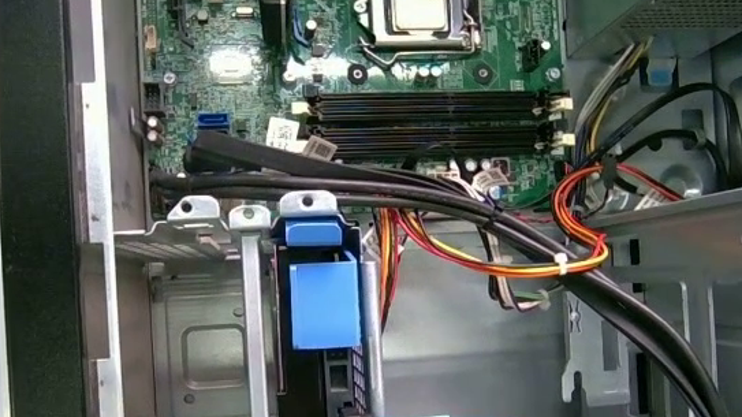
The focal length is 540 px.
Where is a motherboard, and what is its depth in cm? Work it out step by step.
Position in the image: (386, 55)
Edge pixels: (142, 77), (562, 77)
Apparent size = 562 - 142 = 420 px
Actual size ≈ 24.6 cm
Depth = focal length · actual size / apparent size = 540 · 24.6 / 420 = 31.6 cm
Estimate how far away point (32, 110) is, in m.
0.14
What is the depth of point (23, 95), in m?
0.14
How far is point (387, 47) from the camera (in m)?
0.31
